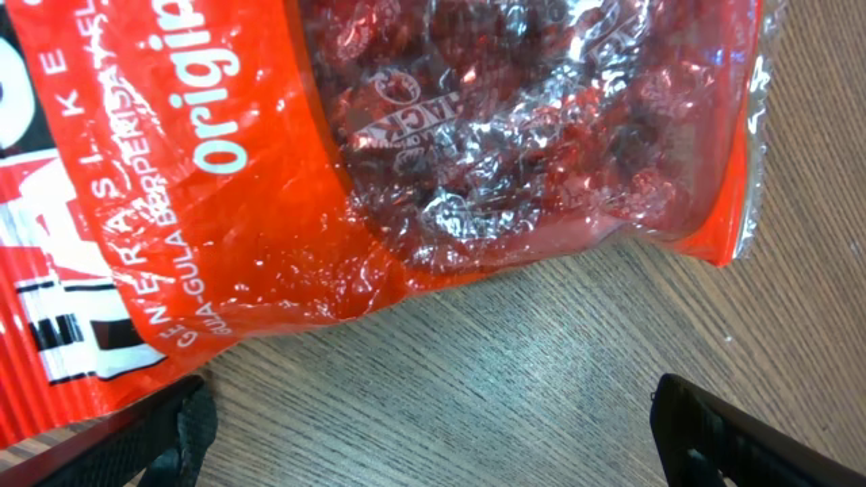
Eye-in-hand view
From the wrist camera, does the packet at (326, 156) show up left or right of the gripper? left
